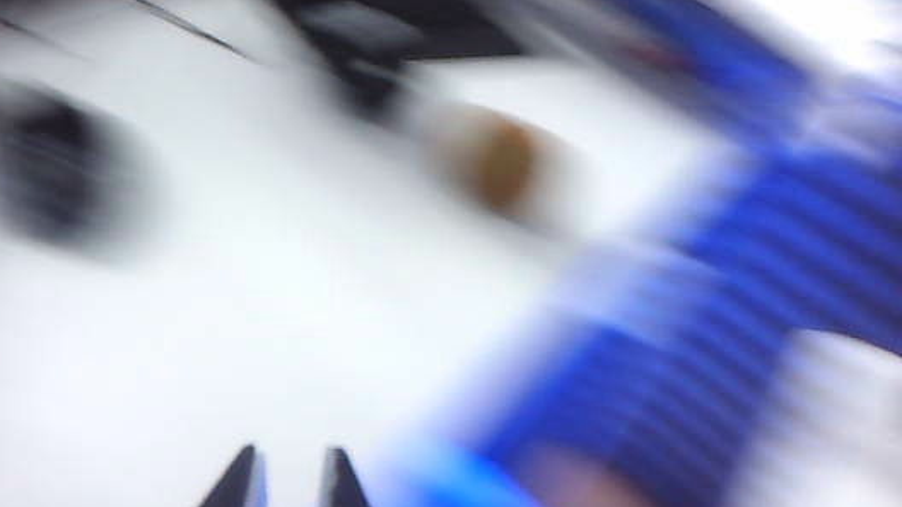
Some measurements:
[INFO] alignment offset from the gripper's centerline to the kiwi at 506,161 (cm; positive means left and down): -9, 15
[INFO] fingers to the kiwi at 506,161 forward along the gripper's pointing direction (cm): 34
